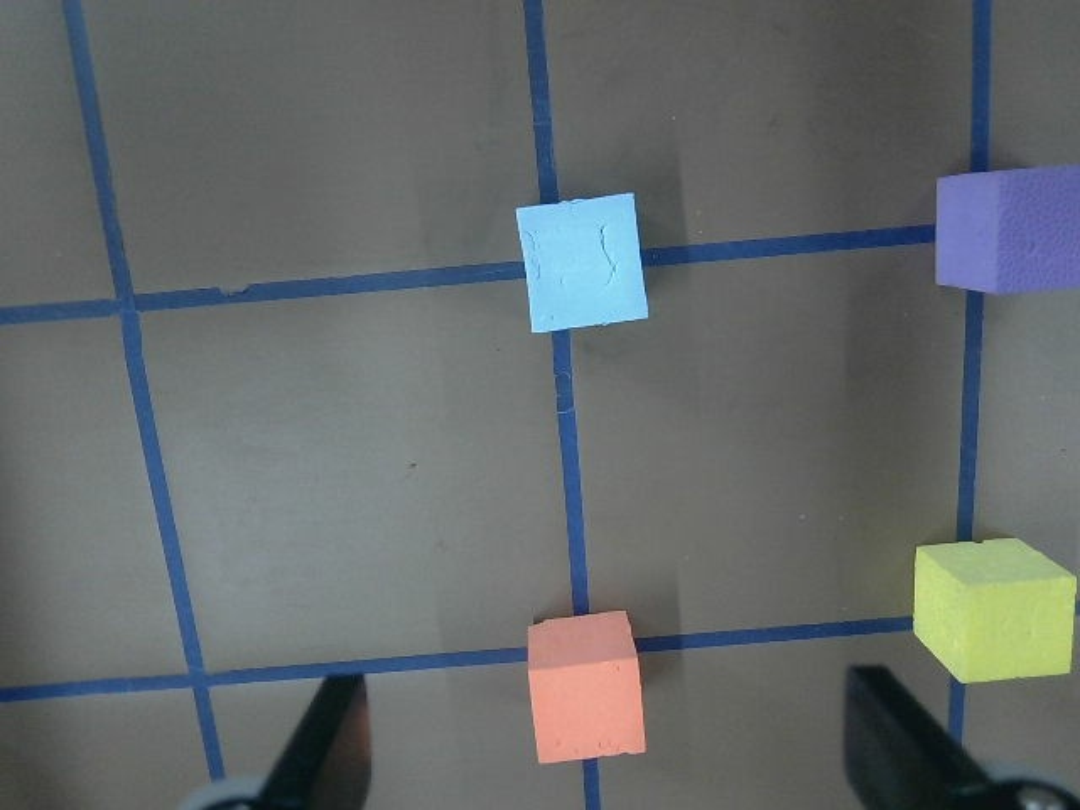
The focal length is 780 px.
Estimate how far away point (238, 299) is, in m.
0.44
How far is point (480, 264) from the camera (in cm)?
43.7
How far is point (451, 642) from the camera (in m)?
0.49
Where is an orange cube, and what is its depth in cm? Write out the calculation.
Location: (583, 657)
Endpoints: (577, 617), (593, 756)
Span in pixels = √((593 - 577)² + (756 - 617)²) = 140 px
Physical span ≈ 7.7 cm
Depth = focal length × physical span / span in pixels = 780 × 7.7 / 140 = 42.9 cm
